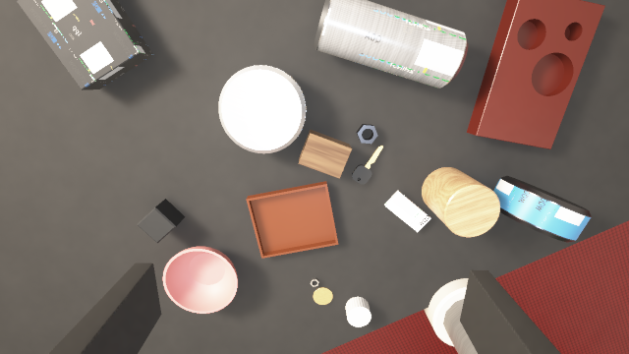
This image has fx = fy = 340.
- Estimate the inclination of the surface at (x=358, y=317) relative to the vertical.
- around 90°
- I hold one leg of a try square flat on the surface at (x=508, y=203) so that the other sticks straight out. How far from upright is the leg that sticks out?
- around 71°
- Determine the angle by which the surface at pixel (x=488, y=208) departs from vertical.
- around 90°
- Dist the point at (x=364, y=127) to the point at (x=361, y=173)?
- around 2 inches
